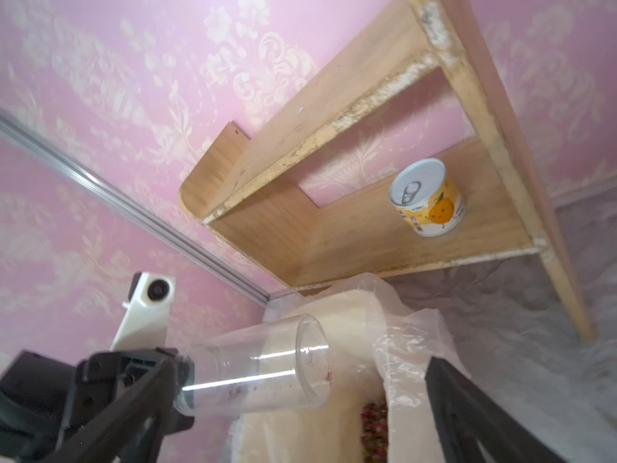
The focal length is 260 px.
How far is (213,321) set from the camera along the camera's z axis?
0.874 m

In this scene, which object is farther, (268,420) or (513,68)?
(513,68)

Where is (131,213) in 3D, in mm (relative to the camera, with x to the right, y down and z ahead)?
(-545, -51, 775)

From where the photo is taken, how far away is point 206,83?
18.66 inches

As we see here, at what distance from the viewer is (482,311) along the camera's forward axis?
1.527 ft

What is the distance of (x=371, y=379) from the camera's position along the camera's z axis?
447mm

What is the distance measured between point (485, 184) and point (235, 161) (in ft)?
1.327

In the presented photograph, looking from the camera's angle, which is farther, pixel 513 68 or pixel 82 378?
pixel 513 68

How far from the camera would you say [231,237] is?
0.452m

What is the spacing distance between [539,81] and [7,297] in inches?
42.35

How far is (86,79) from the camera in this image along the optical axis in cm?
51.7

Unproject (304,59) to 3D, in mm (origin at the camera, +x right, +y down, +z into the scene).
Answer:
(-7, -259, 415)

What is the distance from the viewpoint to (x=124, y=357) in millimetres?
224

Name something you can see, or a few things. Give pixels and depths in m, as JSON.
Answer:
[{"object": "dried flower tea", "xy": [372, 420], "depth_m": 0.456}]

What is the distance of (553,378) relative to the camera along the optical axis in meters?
0.362

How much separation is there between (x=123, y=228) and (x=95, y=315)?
235 millimetres

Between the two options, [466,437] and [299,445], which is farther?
[299,445]

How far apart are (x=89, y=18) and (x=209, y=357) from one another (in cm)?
58.1
